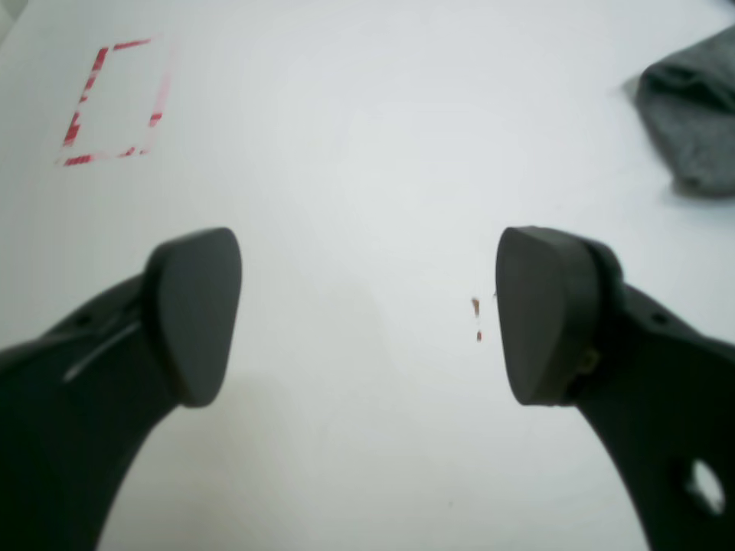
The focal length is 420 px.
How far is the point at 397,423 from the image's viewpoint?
0.598 ft

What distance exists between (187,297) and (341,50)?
0.30 m

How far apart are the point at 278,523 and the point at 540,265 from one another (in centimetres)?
15.8

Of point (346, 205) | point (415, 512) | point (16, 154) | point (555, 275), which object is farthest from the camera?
point (16, 154)

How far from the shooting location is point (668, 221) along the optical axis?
8.18 inches

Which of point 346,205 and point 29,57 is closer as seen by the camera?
point 346,205

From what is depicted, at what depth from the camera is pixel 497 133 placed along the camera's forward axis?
0.26m

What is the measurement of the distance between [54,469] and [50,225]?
1.036 ft

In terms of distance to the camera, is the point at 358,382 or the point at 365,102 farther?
the point at 365,102

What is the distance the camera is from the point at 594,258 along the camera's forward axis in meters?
0.07

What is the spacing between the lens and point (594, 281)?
0.229 ft

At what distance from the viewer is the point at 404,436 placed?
0.18 meters

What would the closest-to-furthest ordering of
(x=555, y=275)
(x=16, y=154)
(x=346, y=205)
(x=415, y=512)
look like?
(x=555, y=275)
(x=415, y=512)
(x=346, y=205)
(x=16, y=154)

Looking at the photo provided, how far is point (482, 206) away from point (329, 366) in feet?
0.39

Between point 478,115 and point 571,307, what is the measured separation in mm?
226

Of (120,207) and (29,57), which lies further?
(29,57)

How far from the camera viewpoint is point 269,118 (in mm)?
306

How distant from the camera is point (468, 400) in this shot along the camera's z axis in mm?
180

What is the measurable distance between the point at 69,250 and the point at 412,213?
0.24 meters

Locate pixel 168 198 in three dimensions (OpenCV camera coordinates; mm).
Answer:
(-136, -53, 290)

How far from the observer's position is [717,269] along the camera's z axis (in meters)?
0.19

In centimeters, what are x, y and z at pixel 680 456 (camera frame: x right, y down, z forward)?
(4.8, 2.8, 6.2)

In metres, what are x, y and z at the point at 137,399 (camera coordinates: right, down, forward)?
(-0.041, 0.022, 0.074)
